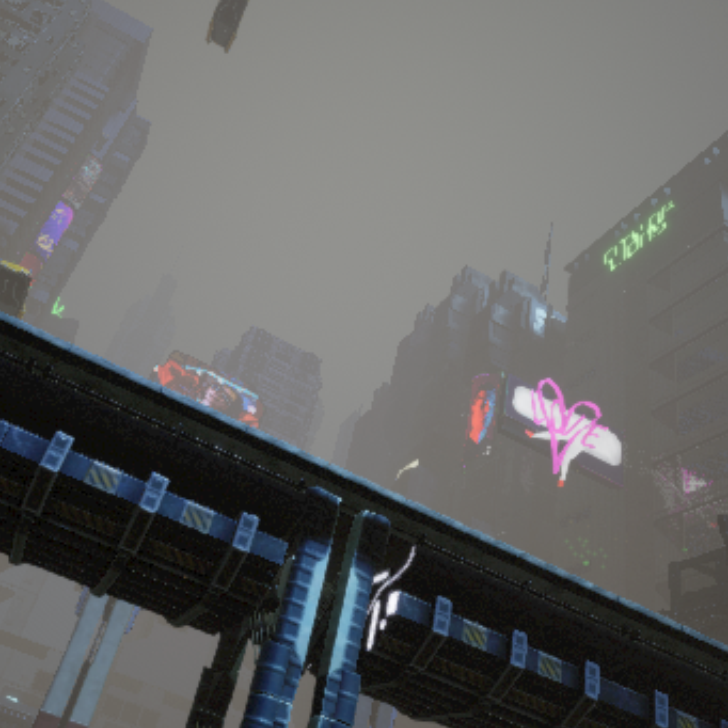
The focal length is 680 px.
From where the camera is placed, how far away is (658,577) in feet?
196

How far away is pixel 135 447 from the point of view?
8608mm

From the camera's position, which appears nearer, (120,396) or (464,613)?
(120,396)

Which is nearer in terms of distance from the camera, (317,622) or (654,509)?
(317,622)

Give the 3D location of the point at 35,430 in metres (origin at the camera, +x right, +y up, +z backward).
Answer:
(-4.38, -0.89, -8.44)

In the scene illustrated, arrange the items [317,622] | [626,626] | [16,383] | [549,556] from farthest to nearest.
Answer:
[549,556] → [626,626] → [317,622] → [16,383]

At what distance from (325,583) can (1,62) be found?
257ft

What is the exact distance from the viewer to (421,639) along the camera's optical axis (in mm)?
9596

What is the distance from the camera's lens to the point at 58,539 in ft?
27.3

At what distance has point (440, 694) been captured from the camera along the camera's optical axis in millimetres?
10370

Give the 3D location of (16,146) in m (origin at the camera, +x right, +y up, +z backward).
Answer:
(-38.99, 23.88, -74.21)

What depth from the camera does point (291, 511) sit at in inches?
364

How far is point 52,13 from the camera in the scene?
7858 cm

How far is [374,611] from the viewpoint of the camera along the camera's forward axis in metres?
10.0

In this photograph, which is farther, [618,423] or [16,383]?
[618,423]

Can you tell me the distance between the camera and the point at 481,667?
10.00m

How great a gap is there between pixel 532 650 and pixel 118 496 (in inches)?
258

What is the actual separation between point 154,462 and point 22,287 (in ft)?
84.7

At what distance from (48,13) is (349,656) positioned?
89.4m

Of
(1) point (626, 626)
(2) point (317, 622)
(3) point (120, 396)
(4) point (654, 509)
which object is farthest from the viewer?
(4) point (654, 509)

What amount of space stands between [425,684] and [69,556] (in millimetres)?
5554

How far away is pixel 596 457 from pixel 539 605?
61.6m

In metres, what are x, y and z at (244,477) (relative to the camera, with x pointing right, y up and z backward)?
(-1.67, -1.58, -9.07)
